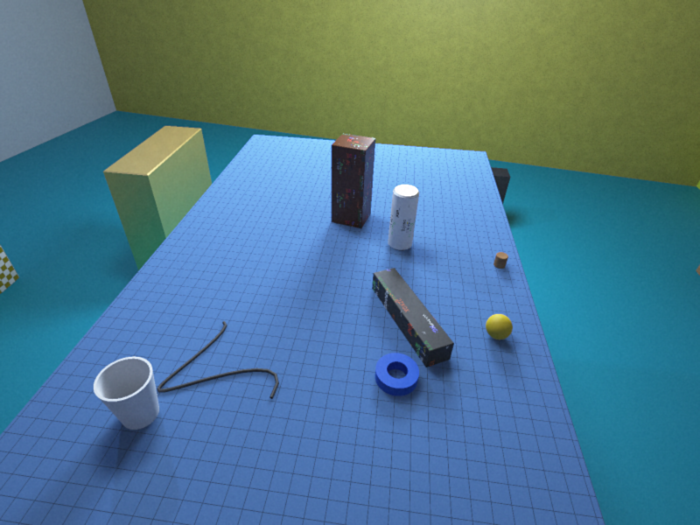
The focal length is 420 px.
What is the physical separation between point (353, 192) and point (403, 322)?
1.138ft

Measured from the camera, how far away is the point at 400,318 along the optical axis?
28.07 inches

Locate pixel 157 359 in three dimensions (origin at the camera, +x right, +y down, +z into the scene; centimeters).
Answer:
(-30.2, 15.2, 66.2)

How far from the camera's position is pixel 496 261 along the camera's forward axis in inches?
34.02

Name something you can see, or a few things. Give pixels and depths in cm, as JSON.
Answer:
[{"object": "box", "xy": [352, 179], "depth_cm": 90.7}, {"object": "cup", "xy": [125, 384], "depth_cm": 57.7}]

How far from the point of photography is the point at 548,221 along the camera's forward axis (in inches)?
104.26

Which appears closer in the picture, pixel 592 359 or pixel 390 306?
pixel 390 306

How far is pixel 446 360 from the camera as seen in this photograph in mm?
673

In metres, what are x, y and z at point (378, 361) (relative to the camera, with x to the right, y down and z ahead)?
(0.044, 0.152, 0.645)

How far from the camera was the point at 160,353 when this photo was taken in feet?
2.199

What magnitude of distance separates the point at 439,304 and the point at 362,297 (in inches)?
5.62

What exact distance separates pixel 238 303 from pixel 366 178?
0.378 m

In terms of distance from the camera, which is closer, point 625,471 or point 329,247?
point 329,247

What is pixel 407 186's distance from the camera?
2.814 feet

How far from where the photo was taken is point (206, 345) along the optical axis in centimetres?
68.0

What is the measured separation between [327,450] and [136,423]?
255mm

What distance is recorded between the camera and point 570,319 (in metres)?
1.961
